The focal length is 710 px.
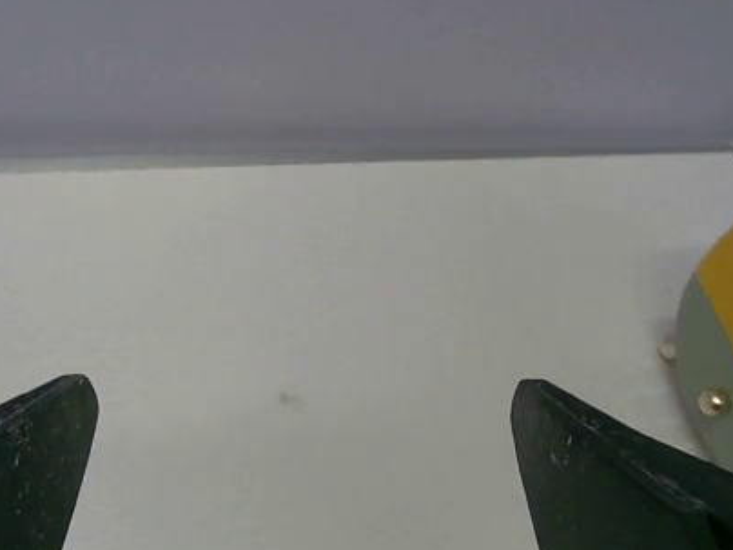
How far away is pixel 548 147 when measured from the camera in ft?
2.785

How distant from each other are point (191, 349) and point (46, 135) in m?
0.266

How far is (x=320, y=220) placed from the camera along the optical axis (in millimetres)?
695

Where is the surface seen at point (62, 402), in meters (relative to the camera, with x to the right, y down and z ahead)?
(-0.056, 0.024, 0.128)

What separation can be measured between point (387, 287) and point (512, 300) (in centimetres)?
12.3

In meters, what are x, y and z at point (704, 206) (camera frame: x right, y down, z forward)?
(0.385, -0.078, 0.830)

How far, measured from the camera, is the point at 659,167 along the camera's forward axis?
85.5 centimetres

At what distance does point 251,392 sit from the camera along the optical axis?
568 mm

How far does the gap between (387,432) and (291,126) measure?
0.333 m

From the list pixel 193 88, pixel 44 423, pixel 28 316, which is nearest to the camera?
pixel 44 423

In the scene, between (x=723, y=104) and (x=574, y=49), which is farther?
(x=723, y=104)

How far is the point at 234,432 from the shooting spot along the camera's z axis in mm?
545

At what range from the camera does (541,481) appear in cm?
13.3

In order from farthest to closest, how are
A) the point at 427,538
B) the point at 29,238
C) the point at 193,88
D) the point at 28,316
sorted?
the point at 193,88, the point at 29,238, the point at 28,316, the point at 427,538

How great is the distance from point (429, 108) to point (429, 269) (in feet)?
0.596

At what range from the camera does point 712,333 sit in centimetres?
62.2

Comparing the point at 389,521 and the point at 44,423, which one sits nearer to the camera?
the point at 44,423

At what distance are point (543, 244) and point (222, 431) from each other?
0.385 m

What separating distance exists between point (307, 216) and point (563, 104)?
1.041 feet

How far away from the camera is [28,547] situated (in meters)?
0.112

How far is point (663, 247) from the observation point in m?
0.775

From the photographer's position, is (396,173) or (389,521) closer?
(389,521)

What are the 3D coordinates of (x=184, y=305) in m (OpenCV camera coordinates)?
(-0.157, 0.027, 0.604)
